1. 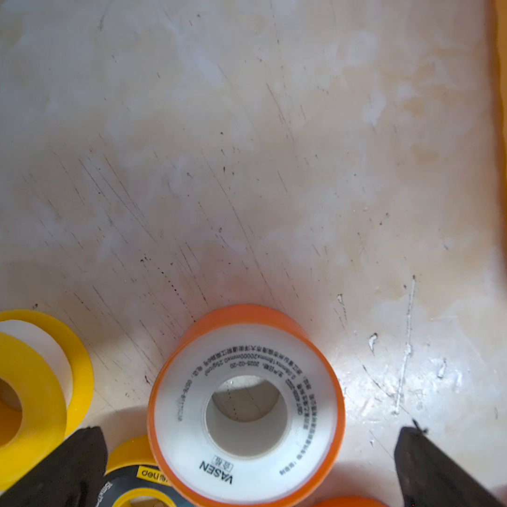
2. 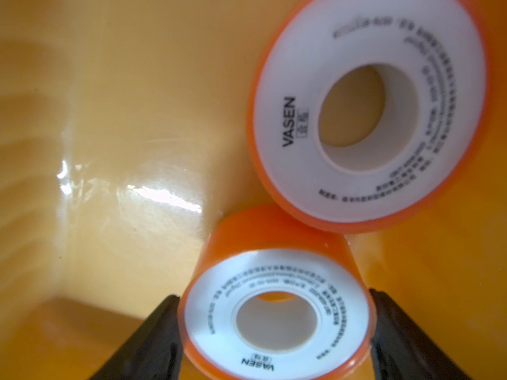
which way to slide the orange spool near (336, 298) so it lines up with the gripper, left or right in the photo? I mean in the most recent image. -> Left
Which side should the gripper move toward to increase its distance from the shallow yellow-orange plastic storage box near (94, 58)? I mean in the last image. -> Right
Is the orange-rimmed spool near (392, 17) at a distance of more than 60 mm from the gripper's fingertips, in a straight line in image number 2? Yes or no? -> Yes
